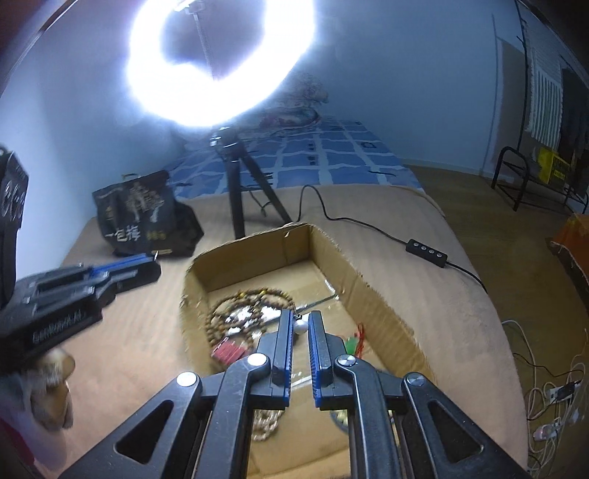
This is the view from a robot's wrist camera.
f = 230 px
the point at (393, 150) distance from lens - 141.3 centimetres
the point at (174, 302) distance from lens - 28.6 centimetres
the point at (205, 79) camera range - 20.1 centimetres
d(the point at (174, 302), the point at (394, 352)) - 28.6 centimetres
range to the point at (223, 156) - 28.4 centimetres
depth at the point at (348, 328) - 23.7 centimetres
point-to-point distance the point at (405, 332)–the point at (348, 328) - 7.9 centimetres
